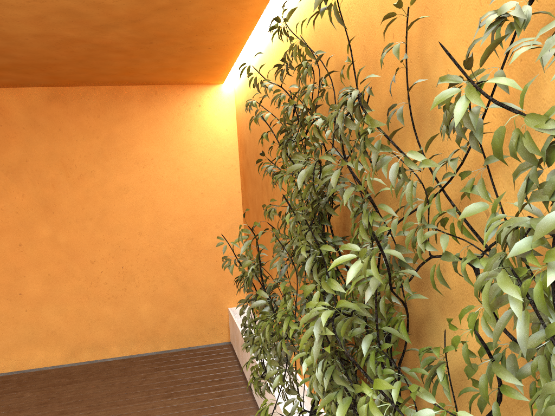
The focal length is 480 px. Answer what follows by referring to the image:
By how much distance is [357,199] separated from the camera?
1.66 metres

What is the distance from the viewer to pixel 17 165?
506 centimetres

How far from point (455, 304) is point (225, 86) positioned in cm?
450

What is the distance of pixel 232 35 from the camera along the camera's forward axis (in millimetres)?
3726

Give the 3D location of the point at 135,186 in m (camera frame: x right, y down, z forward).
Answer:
(-1.58, -0.24, 5.34)

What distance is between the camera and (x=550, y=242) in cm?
112

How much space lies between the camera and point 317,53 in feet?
5.68

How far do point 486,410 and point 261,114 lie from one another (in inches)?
78.0

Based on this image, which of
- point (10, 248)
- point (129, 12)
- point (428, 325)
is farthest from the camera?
point (10, 248)

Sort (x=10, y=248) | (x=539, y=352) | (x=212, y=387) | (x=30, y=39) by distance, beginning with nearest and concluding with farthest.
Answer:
(x=539, y=352), (x=30, y=39), (x=212, y=387), (x=10, y=248)

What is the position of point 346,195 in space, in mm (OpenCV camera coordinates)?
(222, -41, 1544)

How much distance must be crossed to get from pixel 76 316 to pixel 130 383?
115 centimetres

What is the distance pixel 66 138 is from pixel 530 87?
195 inches

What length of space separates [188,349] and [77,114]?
9.44 feet

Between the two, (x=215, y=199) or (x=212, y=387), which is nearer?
(x=212, y=387)

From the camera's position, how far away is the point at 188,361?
5.07 meters

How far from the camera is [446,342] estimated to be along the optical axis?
1579 mm

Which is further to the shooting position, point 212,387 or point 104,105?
point 104,105

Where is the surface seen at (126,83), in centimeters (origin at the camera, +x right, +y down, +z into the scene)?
(-162, -134, 515)

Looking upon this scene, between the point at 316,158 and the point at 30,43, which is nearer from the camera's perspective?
the point at 316,158

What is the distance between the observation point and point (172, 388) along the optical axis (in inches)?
174

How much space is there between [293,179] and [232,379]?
9.99ft

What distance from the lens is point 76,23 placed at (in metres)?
3.23
